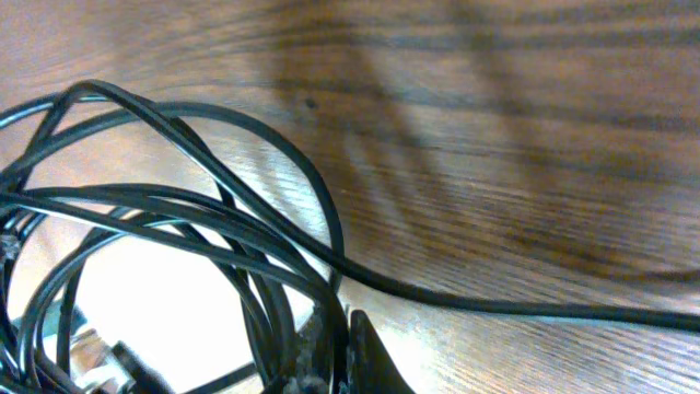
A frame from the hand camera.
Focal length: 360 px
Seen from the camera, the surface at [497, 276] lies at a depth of 0.082 metres.
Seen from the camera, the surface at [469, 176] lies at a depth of 0.078 metres.
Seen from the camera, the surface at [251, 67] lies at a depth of 0.111 metres.
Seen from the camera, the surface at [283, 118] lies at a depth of 0.110 metres.
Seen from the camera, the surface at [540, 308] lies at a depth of 0.077 metres.
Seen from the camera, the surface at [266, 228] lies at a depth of 0.108 metres.
